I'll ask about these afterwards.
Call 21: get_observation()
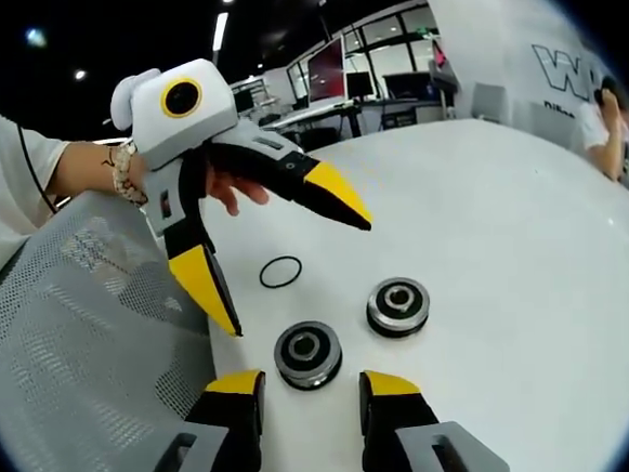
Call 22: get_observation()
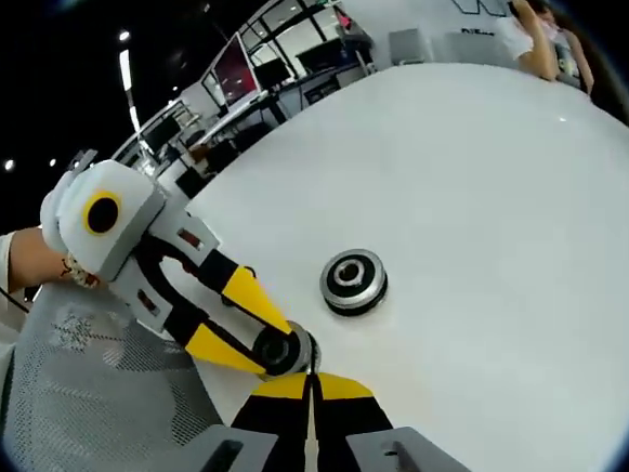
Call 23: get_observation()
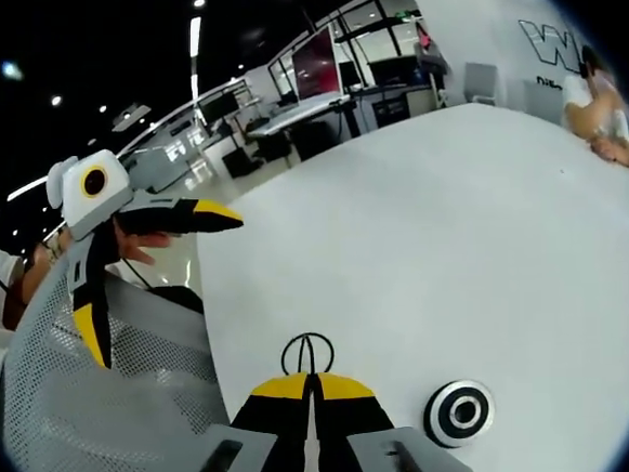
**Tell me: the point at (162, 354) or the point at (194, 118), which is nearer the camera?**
Between the point at (162, 354) and the point at (194, 118), the one that comes first in depth is the point at (162, 354).

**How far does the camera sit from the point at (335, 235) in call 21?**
From where the picture was taken, the point at (335, 235) in call 21 is about 24.5 centimeters away.

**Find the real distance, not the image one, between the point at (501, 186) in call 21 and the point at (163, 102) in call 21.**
The point at (501, 186) in call 21 and the point at (163, 102) in call 21 sit about 40.2 centimeters from each other.

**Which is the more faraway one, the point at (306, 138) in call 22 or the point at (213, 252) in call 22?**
Checking the point at (306, 138) in call 22 against the point at (213, 252) in call 22, the farther from the camera turns out to be the point at (306, 138) in call 22.

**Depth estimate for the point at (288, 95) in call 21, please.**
The distance between the camera and the point at (288, 95) in call 21 comes out to 484.2 centimeters.

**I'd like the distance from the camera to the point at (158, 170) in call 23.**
The depth of the point at (158, 170) in call 23 is 430.7 centimeters.

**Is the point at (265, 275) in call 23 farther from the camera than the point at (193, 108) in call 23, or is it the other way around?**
Of the point at (265, 275) in call 23 and the point at (193, 108) in call 23, the more remote from the camera is the point at (193, 108) in call 23.

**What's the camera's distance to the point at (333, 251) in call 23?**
The distance from the camera to the point at (333, 251) in call 23 is 24.5 centimeters.

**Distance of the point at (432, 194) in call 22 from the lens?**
The estimated depth of the point at (432, 194) in call 22 from the camera is 17.9 centimeters.

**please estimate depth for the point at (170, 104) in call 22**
The point at (170, 104) in call 22 has a depth from the camera of 402.1 centimeters.

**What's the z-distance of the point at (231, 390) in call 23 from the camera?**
The point at (231, 390) in call 23 appears at a camera distance of 15.0 centimeters.

